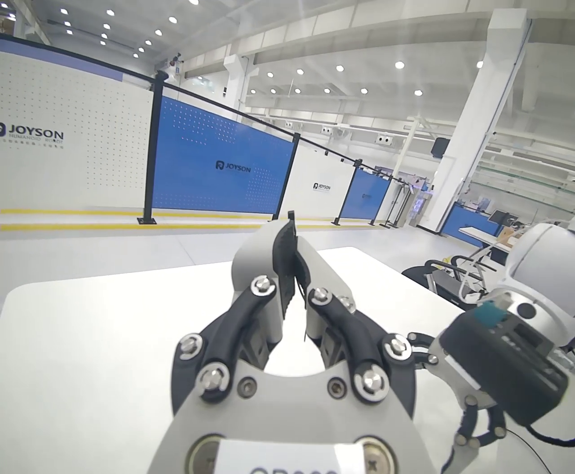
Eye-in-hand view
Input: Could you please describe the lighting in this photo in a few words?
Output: Bright, with many ceiling lights
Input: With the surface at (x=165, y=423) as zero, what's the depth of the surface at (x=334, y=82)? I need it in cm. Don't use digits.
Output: Six hundred fifty-seven centimetres.
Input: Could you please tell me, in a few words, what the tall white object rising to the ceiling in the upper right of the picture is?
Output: A structural support column
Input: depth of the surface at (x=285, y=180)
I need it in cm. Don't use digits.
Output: Two hundred sixty-seven centimetres.
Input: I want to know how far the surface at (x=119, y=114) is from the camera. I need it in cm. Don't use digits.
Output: One hundred thirty-nine centimetres.
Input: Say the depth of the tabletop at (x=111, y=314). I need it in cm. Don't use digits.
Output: Thirty-one centimetres.
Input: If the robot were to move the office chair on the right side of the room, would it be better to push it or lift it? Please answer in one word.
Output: Push
